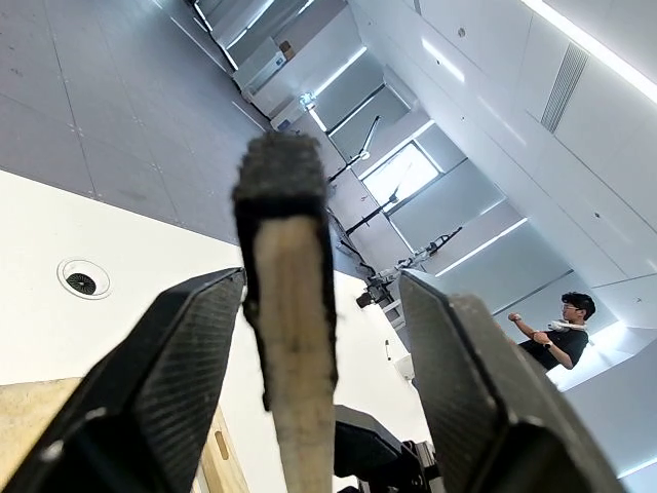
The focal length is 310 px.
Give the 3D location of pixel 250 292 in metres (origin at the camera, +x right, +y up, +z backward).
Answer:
(-0.017, -0.007, -0.069)

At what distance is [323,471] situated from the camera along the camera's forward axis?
9.3 centimetres

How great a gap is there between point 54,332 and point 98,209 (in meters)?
0.20

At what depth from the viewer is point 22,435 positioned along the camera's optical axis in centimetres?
21.3

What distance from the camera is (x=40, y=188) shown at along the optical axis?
1.234 feet

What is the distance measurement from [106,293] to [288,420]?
0.38 m

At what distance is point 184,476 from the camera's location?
2.71 inches

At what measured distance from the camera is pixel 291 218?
64 mm

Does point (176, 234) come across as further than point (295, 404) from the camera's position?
Yes

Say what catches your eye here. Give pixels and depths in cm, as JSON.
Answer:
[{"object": "round port", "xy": [84, 277], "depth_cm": 35.5}, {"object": "crossbar", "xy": [297, 309], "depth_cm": 7.0}]

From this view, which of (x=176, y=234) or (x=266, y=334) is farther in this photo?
(x=176, y=234)

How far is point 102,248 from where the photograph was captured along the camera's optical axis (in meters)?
0.40

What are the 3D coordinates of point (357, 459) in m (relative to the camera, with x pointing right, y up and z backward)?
(0.018, -0.120, -0.189)

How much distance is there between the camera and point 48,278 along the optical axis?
32.2 cm

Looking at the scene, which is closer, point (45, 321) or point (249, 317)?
point (249, 317)

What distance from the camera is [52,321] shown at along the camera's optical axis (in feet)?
0.99

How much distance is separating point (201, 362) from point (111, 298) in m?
0.37

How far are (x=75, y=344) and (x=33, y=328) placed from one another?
0.04 m
